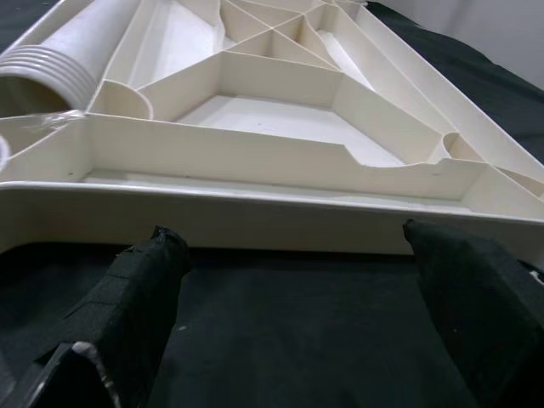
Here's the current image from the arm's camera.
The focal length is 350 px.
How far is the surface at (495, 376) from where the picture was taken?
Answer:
6.7 cm
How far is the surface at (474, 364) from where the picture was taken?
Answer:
7.3 cm
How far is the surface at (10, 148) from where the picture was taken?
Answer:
13.8 cm
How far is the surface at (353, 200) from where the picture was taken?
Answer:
20.9 cm
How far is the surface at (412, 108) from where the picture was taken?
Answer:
29.9 cm
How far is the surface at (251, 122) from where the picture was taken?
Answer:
24.9 cm
